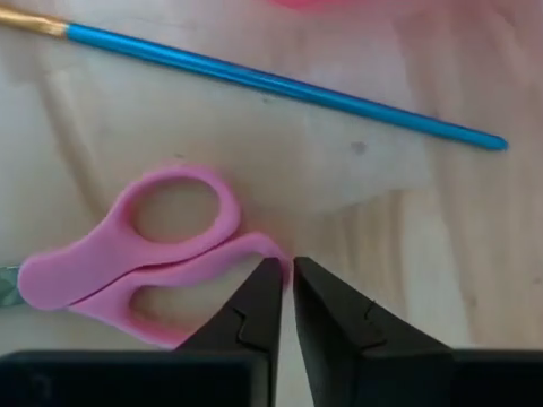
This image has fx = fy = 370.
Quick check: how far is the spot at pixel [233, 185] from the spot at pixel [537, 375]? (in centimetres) 8.6 centimeters
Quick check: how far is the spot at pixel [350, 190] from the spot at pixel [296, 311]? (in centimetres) 4.0 centimeters
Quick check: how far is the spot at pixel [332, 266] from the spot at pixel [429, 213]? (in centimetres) 3.5 centimeters
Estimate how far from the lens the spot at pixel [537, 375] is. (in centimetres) 3.6 centimeters
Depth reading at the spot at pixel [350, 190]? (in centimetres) 11.4 centimeters
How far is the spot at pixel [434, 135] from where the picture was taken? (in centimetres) 11.2 centimeters
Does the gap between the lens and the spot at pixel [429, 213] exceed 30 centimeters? no
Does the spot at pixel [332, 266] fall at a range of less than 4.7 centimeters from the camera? no
